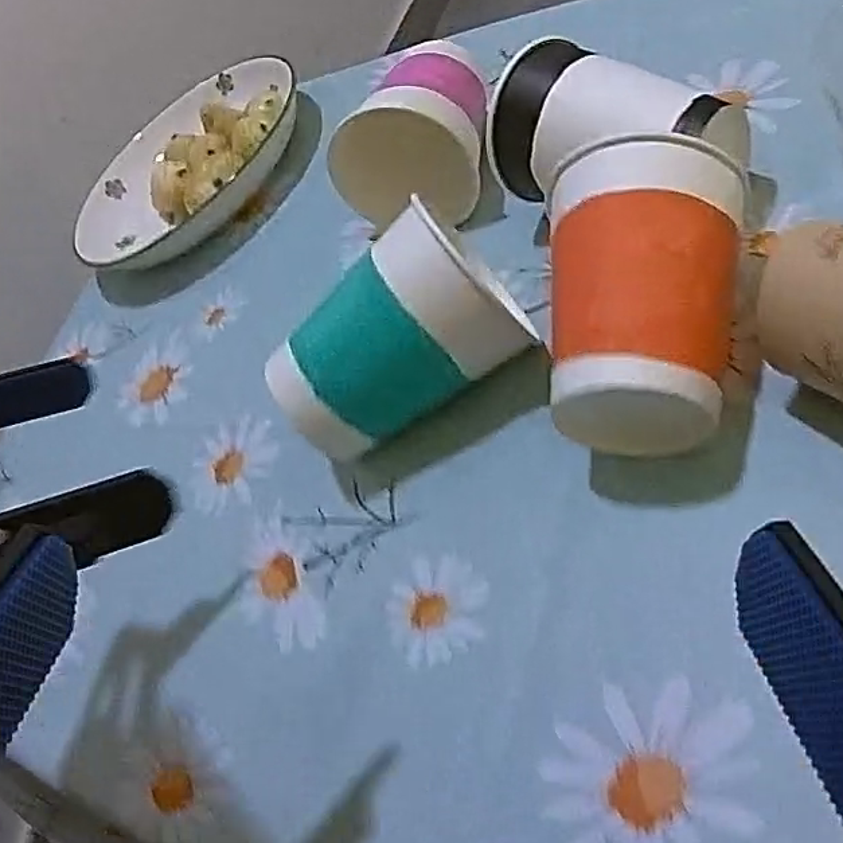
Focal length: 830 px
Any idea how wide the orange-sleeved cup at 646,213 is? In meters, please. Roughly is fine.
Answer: About 0.06 meters
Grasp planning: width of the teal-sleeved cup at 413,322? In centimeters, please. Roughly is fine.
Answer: About 6 centimeters
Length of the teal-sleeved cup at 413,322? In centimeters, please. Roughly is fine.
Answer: About 9 centimeters
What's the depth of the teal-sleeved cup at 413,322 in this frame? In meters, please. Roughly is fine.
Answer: About 0.29 meters
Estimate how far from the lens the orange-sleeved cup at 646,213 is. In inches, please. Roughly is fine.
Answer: About 10 inches
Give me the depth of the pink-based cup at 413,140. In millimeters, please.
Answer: About 378 millimeters
